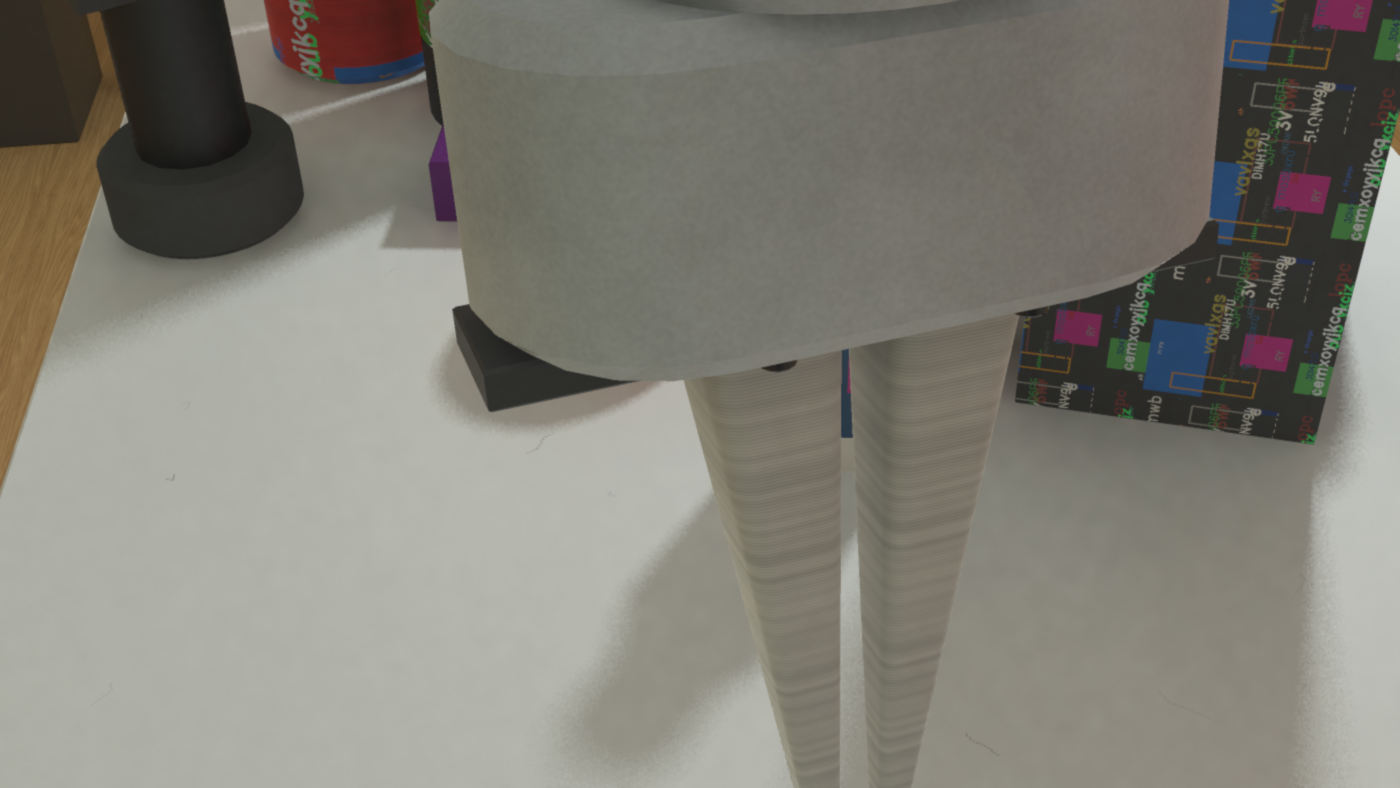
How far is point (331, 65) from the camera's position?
2.666 ft

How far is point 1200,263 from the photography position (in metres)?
0.564

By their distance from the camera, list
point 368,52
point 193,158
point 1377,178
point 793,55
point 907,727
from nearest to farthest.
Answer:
point 793,55
point 907,727
point 1377,178
point 193,158
point 368,52

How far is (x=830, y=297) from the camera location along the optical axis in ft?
0.652

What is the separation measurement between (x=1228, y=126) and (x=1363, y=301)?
6.58 inches

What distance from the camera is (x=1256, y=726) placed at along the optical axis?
49.8 centimetres

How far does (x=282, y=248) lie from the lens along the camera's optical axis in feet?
2.333

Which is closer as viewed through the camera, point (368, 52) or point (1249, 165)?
point (1249, 165)

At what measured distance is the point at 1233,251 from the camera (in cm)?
55.8

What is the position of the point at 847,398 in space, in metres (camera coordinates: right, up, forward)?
(0.049, -0.002, 0.571)

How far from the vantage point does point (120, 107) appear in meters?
2.073

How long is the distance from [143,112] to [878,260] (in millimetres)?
549

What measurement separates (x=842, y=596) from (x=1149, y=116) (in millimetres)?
355

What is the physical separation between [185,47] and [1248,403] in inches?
16.50

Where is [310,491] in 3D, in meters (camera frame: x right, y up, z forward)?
(-0.134, -0.034, 0.589)

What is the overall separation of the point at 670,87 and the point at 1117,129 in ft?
0.182

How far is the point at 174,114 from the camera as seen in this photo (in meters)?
0.680

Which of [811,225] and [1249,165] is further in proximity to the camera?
[1249,165]

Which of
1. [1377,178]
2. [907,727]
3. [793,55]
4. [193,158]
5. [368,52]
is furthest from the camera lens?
[368,52]

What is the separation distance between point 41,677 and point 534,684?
0.151 m

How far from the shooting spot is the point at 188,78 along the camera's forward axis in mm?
672

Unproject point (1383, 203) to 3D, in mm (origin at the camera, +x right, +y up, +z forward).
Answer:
(287, 80, 719)
